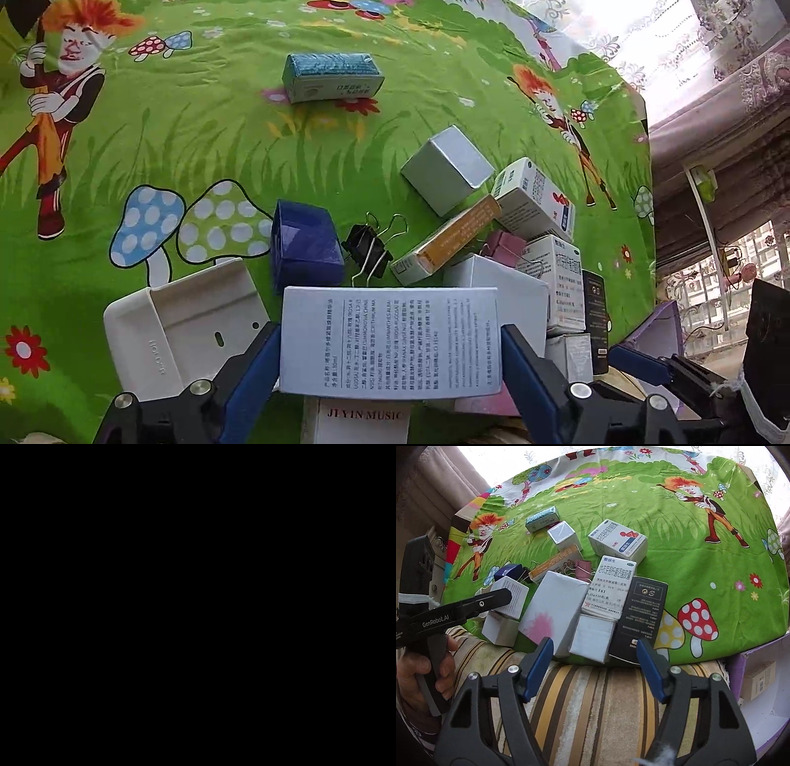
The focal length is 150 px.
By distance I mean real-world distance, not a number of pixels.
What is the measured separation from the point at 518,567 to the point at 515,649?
133mm

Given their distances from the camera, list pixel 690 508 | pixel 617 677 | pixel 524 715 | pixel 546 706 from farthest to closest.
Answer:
pixel 690 508
pixel 617 677
pixel 546 706
pixel 524 715

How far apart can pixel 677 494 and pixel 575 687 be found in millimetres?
391

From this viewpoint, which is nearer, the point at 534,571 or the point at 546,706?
the point at 546,706

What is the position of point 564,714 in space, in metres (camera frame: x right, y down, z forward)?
(-0.026, 0.098, 0.099)

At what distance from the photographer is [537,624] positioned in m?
0.166

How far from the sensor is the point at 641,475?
29.3 centimetres

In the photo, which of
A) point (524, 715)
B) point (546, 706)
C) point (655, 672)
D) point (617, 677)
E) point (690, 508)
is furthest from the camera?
point (690, 508)

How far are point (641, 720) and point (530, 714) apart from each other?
97 millimetres

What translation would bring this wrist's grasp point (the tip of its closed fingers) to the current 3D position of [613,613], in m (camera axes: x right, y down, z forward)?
(0.016, -0.023, 0.015)

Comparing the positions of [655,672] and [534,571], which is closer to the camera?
[655,672]

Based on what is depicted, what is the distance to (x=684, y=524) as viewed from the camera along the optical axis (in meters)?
0.206

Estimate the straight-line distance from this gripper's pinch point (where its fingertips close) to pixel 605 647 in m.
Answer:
0.010

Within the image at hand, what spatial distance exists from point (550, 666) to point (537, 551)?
0.202 meters

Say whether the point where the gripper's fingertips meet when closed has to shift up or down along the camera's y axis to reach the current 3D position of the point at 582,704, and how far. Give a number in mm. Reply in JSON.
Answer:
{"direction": "down", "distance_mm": 54}

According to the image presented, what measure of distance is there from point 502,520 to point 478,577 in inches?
8.67

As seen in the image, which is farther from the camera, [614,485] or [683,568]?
[614,485]

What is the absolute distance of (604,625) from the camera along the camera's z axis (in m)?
0.138

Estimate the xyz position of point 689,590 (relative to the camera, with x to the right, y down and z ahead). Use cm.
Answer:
(12.1, -1.1, 16.9)

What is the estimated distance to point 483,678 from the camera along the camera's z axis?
0.060m

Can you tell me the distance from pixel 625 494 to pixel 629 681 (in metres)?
0.338

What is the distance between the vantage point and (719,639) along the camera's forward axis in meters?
0.136

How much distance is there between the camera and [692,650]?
0.143 m

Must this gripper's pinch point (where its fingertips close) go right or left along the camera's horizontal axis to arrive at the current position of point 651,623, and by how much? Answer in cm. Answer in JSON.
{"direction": "right", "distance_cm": 5.1}

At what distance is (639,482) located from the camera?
0.919 feet

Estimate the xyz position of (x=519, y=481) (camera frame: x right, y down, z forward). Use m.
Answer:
(-0.300, -0.467, 0.407)

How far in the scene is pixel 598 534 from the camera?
184 millimetres
